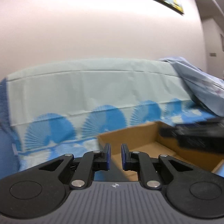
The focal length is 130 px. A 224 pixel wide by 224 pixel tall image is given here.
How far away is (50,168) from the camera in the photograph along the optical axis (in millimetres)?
77

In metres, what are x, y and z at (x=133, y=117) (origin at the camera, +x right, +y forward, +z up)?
(0.135, 0.785, -0.031)

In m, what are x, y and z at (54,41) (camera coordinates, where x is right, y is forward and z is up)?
(-0.365, 0.664, 0.444)

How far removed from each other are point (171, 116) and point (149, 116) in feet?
0.763

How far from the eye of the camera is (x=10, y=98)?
47.9 cm

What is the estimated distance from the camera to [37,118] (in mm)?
535

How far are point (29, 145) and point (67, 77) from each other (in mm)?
387

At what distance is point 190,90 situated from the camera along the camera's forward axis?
1.047 m

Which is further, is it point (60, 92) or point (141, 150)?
point (60, 92)

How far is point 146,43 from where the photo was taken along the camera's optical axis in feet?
3.188

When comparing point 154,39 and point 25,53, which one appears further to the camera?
point 154,39

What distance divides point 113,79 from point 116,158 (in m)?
0.444

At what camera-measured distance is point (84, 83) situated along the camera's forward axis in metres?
0.648

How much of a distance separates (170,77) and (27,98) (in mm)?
1002

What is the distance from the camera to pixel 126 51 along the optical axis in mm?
900

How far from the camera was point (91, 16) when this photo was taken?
73.0 cm

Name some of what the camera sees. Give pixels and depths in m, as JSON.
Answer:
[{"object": "grey-blue sheet", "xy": [211, 89], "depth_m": 0.826}]

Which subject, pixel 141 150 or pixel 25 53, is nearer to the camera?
pixel 141 150
